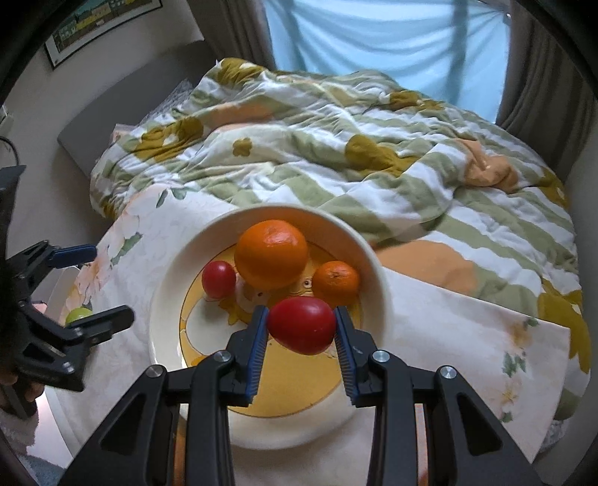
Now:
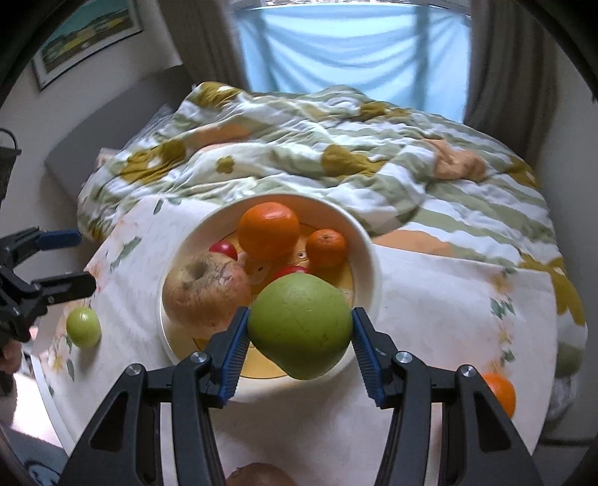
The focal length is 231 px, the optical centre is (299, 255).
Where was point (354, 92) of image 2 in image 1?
[385, 79]
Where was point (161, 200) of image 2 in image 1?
[165, 191]
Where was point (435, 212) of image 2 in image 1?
[461, 222]
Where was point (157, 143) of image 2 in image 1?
[174, 119]
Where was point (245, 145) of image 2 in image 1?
[264, 127]
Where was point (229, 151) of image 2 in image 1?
[247, 133]
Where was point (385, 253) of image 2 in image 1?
[401, 285]
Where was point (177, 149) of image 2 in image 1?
[194, 127]
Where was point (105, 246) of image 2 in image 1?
[107, 238]
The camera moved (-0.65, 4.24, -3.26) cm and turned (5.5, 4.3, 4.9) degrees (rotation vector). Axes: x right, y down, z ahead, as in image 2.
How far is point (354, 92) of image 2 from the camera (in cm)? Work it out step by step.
Same point in image 1: (385, 79)
Lens distortion: too large to triangulate
Depth ≈ 89.2 cm
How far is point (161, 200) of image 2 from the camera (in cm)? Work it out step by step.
Same point in image 1: (165, 191)
Lens distortion: too large to triangulate
Depth ≈ 33.8 cm
